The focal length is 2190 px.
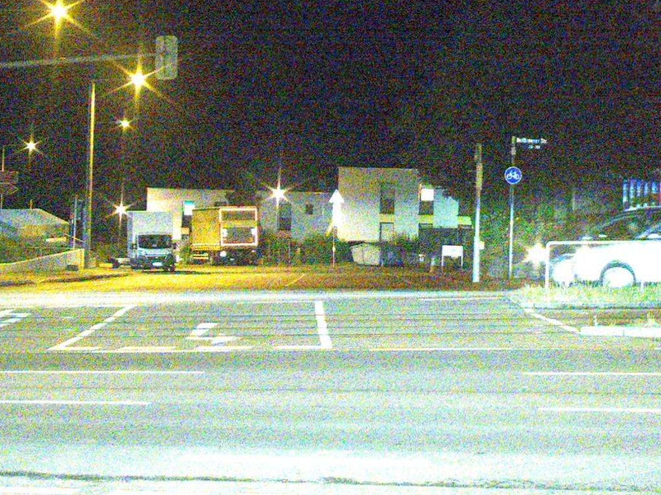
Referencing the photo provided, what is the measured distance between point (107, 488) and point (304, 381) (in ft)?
24.1

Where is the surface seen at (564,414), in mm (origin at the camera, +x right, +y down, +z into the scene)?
(1794, 1278, 16766)

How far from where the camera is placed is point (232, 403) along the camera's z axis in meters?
17.6

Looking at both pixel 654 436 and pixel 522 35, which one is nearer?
pixel 654 436

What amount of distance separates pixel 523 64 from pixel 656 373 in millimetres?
38756

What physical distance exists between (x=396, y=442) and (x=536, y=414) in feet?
7.11

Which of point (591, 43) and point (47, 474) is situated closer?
point (47, 474)

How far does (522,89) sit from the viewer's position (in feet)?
193

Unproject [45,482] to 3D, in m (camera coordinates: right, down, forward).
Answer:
(-1.61, 1.33, 12.56)

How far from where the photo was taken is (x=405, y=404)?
58.3 feet

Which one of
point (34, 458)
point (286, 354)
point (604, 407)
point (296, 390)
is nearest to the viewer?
point (34, 458)

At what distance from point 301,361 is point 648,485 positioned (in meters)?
9.42

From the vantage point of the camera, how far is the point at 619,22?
5902 centimetres

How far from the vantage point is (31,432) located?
15.2 meters

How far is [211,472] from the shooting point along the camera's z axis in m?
13.1

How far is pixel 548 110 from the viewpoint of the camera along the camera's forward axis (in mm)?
57931

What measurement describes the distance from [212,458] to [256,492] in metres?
1.78

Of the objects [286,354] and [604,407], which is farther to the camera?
[286,354]

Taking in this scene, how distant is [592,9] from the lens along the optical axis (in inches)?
2298

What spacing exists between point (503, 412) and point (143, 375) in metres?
4.61

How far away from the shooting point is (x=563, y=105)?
57844 mm

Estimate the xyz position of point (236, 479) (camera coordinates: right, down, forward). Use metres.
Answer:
(-0.55, 1.35, 12.84)

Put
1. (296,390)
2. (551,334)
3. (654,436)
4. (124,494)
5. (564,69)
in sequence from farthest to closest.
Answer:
(564,69) > (551,334) > (296,390) > (654,436) > (124,494)
